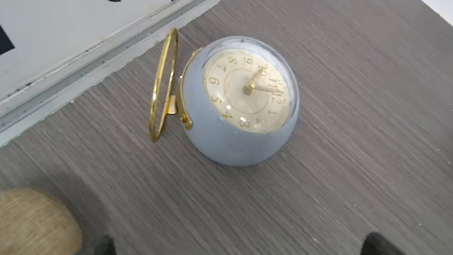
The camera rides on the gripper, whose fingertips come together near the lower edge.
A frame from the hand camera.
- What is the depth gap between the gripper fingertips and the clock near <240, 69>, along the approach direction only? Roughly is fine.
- Approximately 0.13 metres
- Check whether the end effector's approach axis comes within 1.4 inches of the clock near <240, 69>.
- Yes
